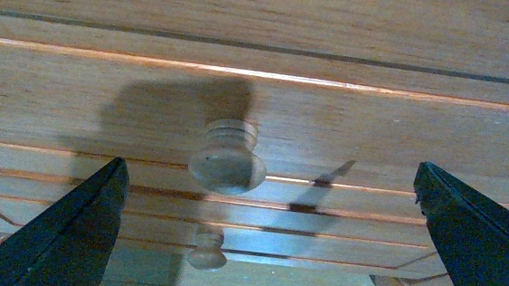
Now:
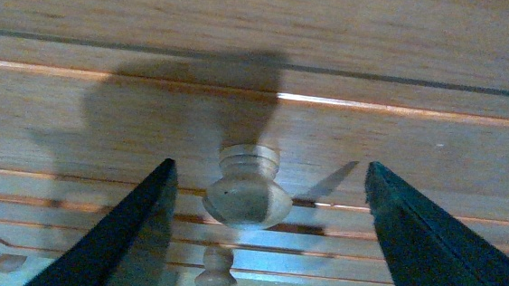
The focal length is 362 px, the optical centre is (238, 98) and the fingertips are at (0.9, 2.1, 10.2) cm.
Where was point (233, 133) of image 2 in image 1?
[215, 108]
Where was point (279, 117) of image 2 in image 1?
[254, 93]
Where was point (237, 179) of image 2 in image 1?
[217, 147]
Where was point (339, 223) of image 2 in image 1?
[322, 200]
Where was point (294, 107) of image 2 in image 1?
[265, 83]
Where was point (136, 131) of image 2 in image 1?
[133, 106]
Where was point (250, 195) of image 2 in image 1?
[229, 160]
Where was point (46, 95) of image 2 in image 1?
[54, 71]
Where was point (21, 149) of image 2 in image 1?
[30, 124]
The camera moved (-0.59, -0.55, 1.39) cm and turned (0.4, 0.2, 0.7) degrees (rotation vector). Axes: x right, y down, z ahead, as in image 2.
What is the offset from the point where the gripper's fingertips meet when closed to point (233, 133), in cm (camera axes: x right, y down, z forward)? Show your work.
Match in image 1: (215, 108)
Lens distortion: small
With the camera's turn undone = (215, 108) rotated by (-0.4, -0.2, -0.7) degrees = (214, 111)
Shift in y = 111 - 133 = -22 px
Pixels from centre = 111 - 98 = 13 px
Depth = (focal length · move down - pixels from centre · move ahead) / shift = (362 · (-0.55) - 13 · 1.39) / (-22) = (-199.1 - 18.07) / (-22) = -217.17 / (-22) = 9.9 cm
Right of the camera = (x - centre x) · depth / focal length = (233 - 238) · 9.9 / 362 = -0.1 cm
Down from the camera = (y - centre y) · depth / focal length = (133 - 98) · 9.9 / 362 = 1.0 cm
From the fingertips = (right, down, depth) - fingertips = (-0.1, 1.0, 9.9) - (0.9, 2.1, 10.2) = (-1.0, -1.1, -0.3) cm
Between the fingers? maybe
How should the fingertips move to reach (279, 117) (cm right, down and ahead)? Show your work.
Match in image 1: (254, 93)
Lens distortion: small
With the camera's turn undone = (254, 93) rotated by (-0.4, -0.2, -0.7) degrees = (253, 95)
Shift in x = 253 - 279 = -26 px
Pixels from centre = 253 - 238 = 15 px
Depth = (focal length · move right - pixels from centre · move ahead) / shift = (362 · (-0.59) - 15 · 1.39) / (-26) = (-213.58 - 20.85) / (-26) = -234.43 / (-26) = 9.0 cm
Right of the camera = (x - centre x) · depth / focal length = (279 - 238) · 9.0 / 362 = 1.0 cm
Down from the camera = (y - centre y) · depth / focal length = (117 - 98) · 9.0 / 362 = 0.5 cm
From the fingertips = (right, down, depth) - fingertips = (1.0, 0.5, 9.0) - (0.9, 2.1, 10.2) = (0.1, -1.6, -1.2) cm
Between the fingers? no
